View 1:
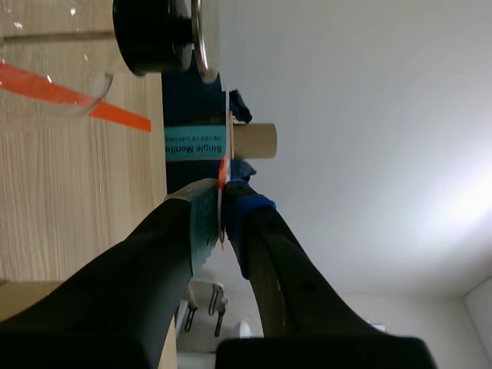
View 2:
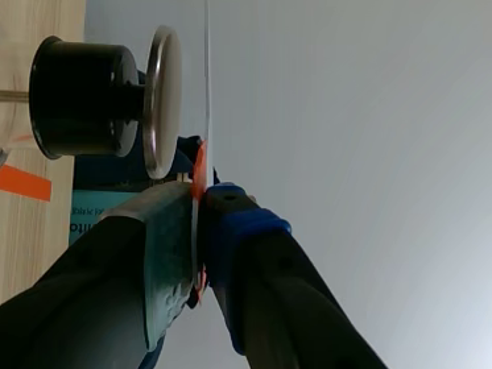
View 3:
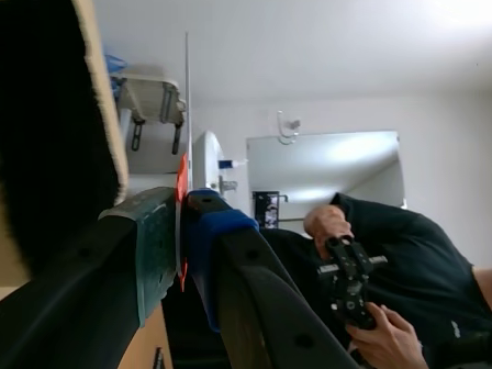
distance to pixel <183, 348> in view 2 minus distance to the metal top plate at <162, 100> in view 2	1.411 metres
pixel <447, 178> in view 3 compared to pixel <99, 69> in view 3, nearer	pixel <99, 69> in view 3
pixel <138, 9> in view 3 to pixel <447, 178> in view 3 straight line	1.824 metres
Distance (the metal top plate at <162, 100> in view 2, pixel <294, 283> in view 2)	0.088 metres
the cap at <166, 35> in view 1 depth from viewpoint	0.128 metres
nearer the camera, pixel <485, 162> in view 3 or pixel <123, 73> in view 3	pixel <123, 73> in view 3
